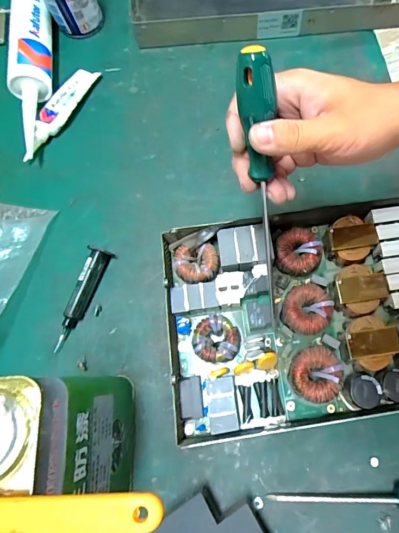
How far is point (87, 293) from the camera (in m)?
0.384
